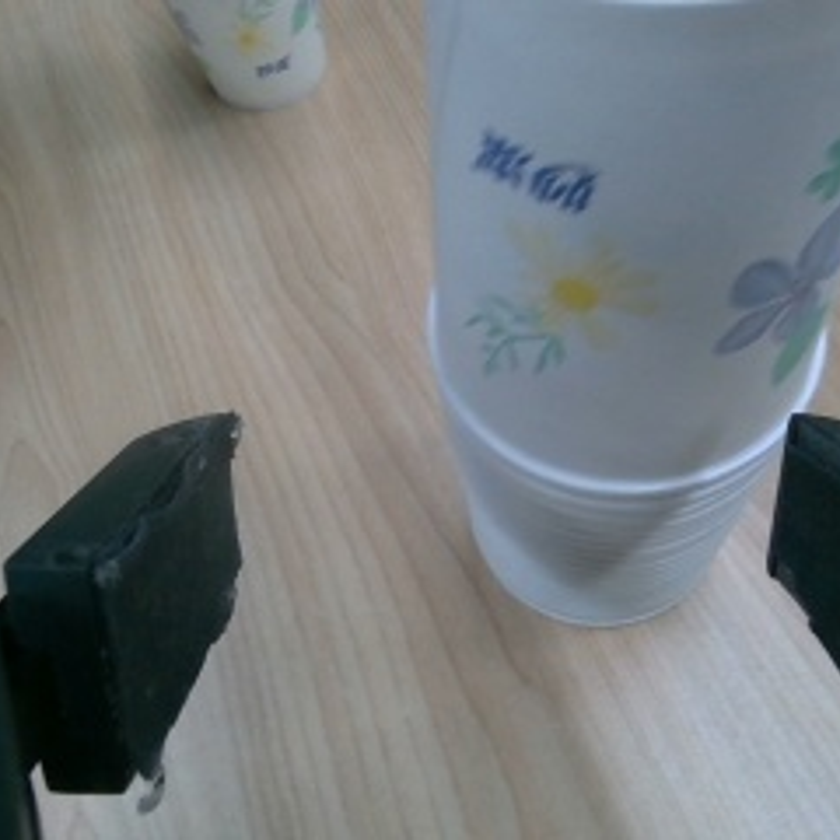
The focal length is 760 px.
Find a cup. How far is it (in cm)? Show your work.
Location: (257, 43)
Endpoints: (197, 54), (323, 54)
Size in the image = 323 − 197 = 126 px
Physical size ≈ 5.2 cm
Depth = focal length × physical size ÷ size in the image = 760 × 5.2 ÷ 126 = 31.4 cm
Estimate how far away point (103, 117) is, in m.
0.344
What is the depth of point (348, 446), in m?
0.250
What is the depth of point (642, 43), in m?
0.071
